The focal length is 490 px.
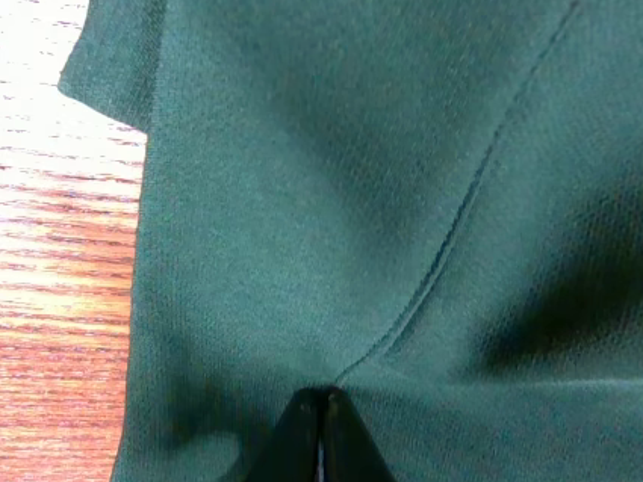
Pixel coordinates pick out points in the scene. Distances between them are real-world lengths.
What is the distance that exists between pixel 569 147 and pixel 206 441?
9.1cm

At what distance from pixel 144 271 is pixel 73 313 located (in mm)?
16

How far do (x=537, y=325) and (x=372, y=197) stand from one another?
4.2 centimetres

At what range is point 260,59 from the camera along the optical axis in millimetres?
79

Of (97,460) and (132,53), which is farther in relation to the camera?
(97,460)

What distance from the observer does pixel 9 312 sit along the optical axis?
0.289ft

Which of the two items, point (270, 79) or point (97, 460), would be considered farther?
point (97, 460)

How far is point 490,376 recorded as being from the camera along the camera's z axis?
0.320ft

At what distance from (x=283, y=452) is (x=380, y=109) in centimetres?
5.6

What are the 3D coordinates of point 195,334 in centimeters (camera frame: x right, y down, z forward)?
(-2.4, 1.8, 9.2)

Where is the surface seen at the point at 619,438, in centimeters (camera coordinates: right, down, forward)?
(6.5, 4.3, 10.6)

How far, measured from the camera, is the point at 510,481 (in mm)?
109

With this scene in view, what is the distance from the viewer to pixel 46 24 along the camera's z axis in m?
0.074

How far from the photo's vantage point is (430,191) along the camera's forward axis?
3.44 inches

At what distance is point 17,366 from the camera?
0.300ft

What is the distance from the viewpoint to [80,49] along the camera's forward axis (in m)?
0.076

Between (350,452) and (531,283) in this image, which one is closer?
(350,452)

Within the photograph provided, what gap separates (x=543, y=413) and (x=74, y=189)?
102 mm

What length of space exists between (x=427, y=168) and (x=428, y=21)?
2.4 centimetres

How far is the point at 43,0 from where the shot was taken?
0.073 meters

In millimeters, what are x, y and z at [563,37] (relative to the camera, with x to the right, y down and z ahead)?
(40, -34, 81)
